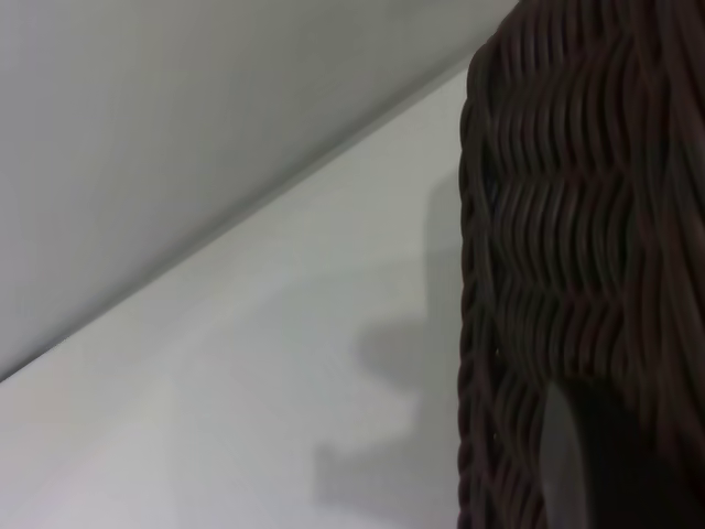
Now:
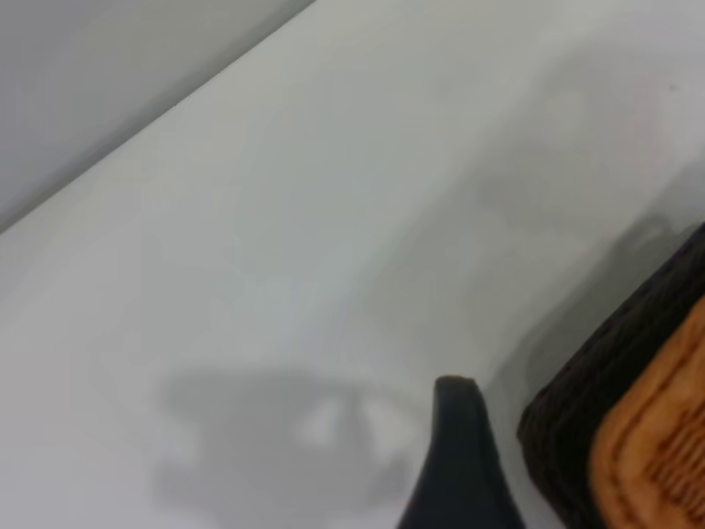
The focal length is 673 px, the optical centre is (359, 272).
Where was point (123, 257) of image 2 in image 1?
[281, 317]
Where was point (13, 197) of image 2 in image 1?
[168, 222]
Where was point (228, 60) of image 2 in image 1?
[449, 54]
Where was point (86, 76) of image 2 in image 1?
[261, 74]
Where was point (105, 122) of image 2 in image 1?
[282, 135]
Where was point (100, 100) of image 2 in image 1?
[278, 106]
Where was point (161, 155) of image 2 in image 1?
[344, 184]
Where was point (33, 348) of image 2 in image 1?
[159, 424]
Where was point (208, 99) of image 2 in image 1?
[415, 109]
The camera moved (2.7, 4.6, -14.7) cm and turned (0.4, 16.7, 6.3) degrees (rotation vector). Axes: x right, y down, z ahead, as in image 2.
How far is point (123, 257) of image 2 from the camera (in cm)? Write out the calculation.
In image 1: (281, 317)
Lens distortion: small
With the camera's turn undone = (281, 317) rotated by (-0.4, -16.7, -6.3) degrees = (76, 346)
Shift in y = 346 - 257 = 89 px
Pixels from centre = 346 - 272 = 74 px
Depth = (focal length * move down - pixels from centre * move ahead) / shift = (673 * 4.6 - 74 * (-14.7)) / 89 = (3095.8 - (-1087.8)) / 89 = 4183.6 / 89 = 47.0 cm
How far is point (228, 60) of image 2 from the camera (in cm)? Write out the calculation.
In image 1: (449, 54)
Lens distortion: small
With the camera's turn undone = (449, 54) rotated by (-0.4, -16.7, -6.3) degrees = (227, 60)
Shift in x = 227 - 228 = -1 px, too small to triangulate
Depth ~ 53.6 cm
